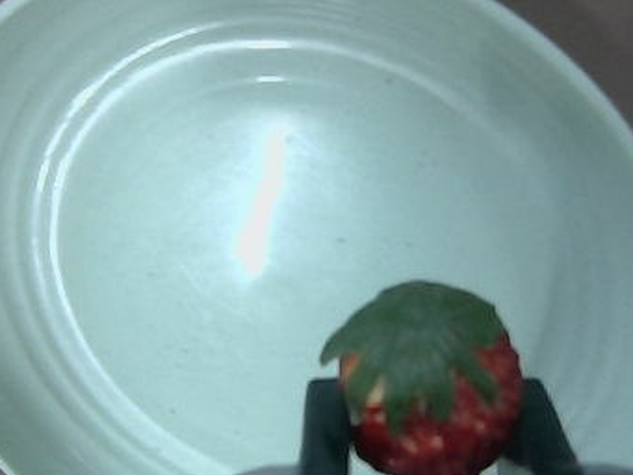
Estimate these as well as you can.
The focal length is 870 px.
I'd like to know the vertical offset, gripper frame, from my fingers' line to the mint-green plate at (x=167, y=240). A rough figure will do. Spell it out. -> Two centimetres up
The gripper needs to line up with the mint-green plate; what side-to-side move does that take? A rough figure will do. Spell it out. -> Seven centimetres left
Calculate the gripper-frame translation, excluding approach, that aligns the gripper with the strawberry. A rough figure will do. Spell it out. -> Zero centimetres left, then two centimetres up
Is the gripper going to be short of the mint-green plate even after moving 17 centimetres in the direction it points? -> No
